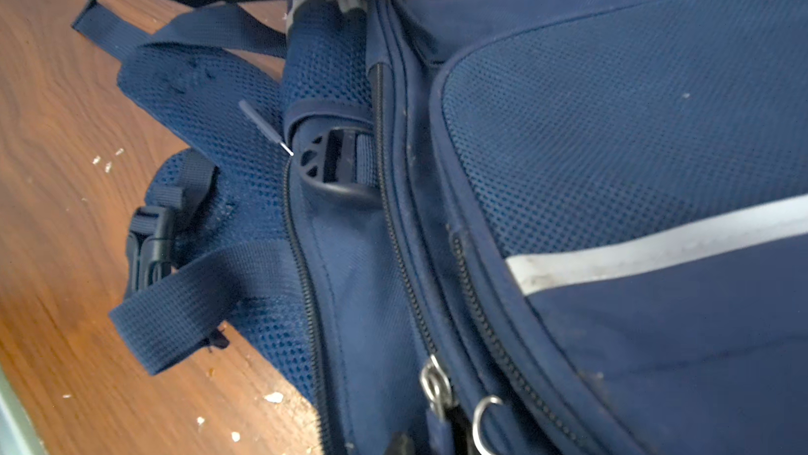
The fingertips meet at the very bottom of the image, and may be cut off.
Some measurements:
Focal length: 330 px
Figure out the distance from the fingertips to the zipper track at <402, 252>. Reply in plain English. The gap between the jaw tips and the zipper track at <402, 252> is about 0.052 m.
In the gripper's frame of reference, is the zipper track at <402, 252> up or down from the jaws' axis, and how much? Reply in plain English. In the gripper's frame, the vertical correction needed to align with the zipper track at <402, 252> is 0.046 m up.
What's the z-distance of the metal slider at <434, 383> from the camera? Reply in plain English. Looking through the camera, the metal slider at <434, 383> is about 0.089 m away.
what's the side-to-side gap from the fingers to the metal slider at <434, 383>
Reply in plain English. Laterally, the metal slider at <434, 383> lies away from the gripper tips by 0.004 m to the right.
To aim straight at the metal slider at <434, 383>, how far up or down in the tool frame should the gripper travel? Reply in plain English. In the gripper frame, the vertical correction needed to align with the metal slider at <434, 383> is 0.020 m up.
